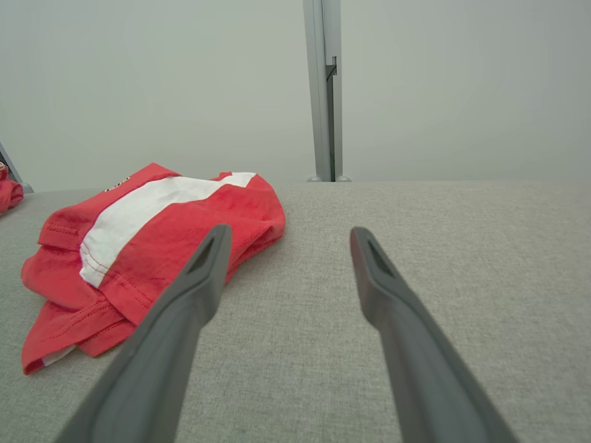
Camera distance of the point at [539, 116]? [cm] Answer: 56.3 cm.
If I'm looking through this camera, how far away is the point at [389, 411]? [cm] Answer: 15.8 cm.
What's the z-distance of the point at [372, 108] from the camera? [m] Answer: 0.626 m.
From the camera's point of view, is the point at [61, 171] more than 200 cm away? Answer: No.
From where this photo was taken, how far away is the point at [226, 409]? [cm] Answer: 17.1 cm.
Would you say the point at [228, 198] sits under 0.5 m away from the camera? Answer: Yes.
